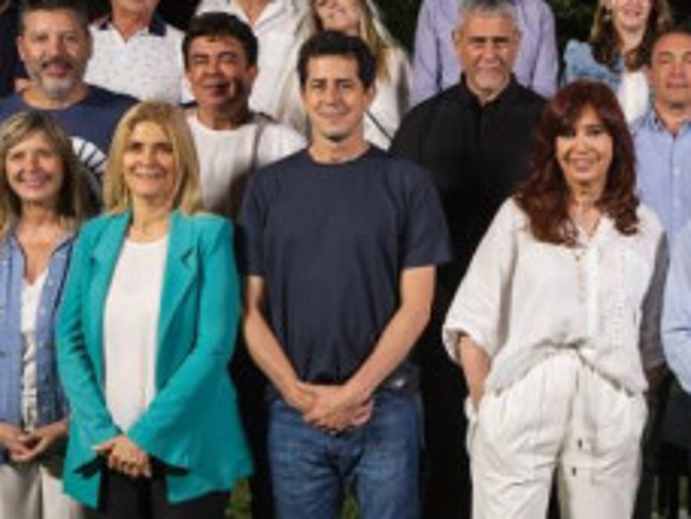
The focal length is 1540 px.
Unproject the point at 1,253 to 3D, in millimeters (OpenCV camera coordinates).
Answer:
(-1008, -26, 4877)

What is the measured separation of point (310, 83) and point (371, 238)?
500 mm

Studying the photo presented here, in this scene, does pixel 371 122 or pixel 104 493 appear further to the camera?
pixel 371 122

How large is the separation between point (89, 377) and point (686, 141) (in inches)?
79.5

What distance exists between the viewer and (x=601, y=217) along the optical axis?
4.50 meters

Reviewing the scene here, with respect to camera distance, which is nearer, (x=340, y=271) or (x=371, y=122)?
(x=340, y=271)

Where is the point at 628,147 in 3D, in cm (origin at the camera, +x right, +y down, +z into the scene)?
(82, -32, 445)

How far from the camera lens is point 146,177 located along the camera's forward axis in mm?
4671

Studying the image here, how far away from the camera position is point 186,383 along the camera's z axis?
464cm

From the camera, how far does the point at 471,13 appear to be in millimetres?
5230

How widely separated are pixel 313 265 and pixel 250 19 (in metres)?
2.11

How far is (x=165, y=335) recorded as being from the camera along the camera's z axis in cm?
467

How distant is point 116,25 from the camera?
622 centimetres

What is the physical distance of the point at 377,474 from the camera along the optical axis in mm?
4750

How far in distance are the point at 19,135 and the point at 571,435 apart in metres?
1.87

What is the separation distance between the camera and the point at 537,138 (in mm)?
4514

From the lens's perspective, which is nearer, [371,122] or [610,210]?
[610,210]

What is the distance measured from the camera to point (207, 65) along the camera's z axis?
5102 mm

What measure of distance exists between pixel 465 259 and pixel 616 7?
1125mm

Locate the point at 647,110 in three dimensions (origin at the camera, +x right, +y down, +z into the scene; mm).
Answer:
(1092, -537, 5521)

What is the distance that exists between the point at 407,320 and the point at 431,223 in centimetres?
30
